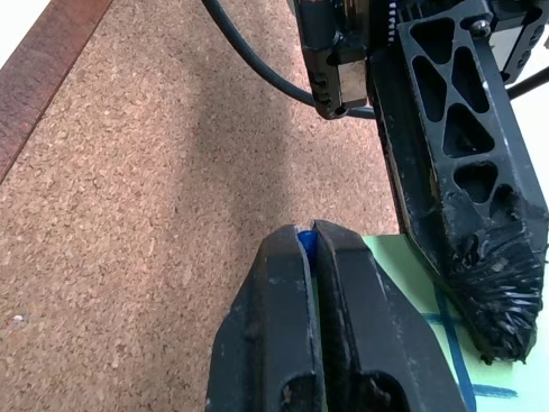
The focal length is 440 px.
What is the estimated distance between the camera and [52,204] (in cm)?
14.2

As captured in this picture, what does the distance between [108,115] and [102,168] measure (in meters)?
0.022

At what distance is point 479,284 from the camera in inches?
3.38

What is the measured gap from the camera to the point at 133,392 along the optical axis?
0.467 feet

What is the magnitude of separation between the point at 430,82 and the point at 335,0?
0.031 metres

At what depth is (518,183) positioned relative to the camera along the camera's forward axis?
3.38 inches

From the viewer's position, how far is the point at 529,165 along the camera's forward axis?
0.086m

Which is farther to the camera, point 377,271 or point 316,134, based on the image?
point 316,134

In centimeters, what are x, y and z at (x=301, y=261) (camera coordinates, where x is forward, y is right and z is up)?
(7.9, 0.5, -1.0)

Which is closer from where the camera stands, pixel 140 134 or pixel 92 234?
pixel 92 234

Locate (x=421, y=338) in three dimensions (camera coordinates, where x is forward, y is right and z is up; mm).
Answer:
(66, 22, -20)

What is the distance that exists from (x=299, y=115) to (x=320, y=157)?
0.025 m

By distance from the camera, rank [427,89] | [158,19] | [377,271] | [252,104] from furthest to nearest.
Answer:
[252,104], [158,19], [427,89], [377,271]

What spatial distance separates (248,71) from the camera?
0.220 metres

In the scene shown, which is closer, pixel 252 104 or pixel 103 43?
pixel 103 43

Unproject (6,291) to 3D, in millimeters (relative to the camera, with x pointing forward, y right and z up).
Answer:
(127, -79, -25)

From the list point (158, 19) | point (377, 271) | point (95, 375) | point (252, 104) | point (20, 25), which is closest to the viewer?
point (377, 271)

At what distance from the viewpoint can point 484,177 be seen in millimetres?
91

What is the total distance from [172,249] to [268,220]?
0.051 m

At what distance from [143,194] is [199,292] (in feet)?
0.139

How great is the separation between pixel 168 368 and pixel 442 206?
110 mm

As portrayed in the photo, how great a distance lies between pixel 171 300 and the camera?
160 mm

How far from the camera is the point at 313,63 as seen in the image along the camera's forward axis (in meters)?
0.112
